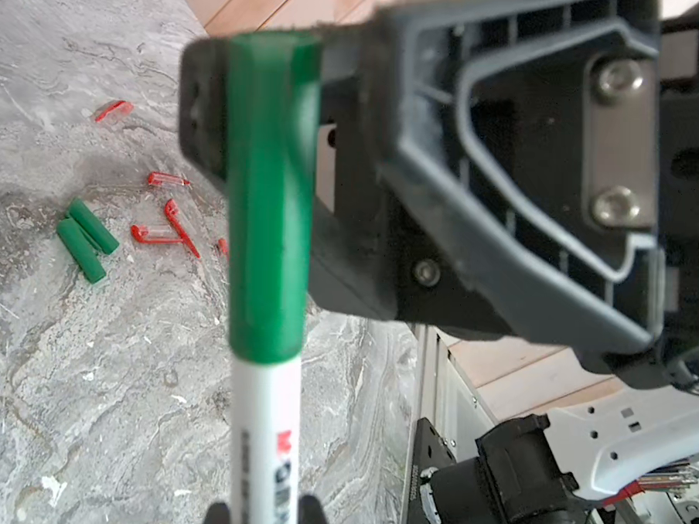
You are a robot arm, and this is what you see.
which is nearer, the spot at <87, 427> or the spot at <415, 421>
the spot at <87, 427>
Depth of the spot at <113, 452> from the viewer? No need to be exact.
roughly 11 in
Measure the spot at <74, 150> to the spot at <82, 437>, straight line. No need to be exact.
roughly 7 in
